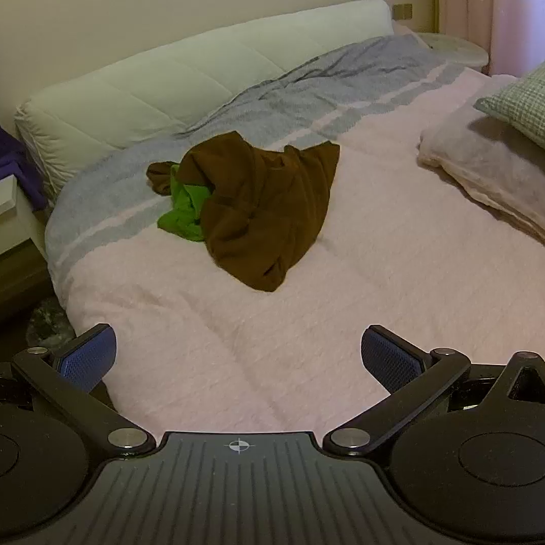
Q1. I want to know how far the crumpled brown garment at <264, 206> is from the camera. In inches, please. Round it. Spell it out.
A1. Twenty-eight inches.

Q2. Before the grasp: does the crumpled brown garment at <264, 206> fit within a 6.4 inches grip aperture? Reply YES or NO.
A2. NO.

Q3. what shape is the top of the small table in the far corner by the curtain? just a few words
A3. round, with a flat top

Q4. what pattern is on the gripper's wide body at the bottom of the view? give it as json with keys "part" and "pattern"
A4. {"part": "gripper body", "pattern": "parallel ridges"}

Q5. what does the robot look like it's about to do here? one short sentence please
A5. it looks like it's about to pick up or fold the crumpled clothing on the bed.

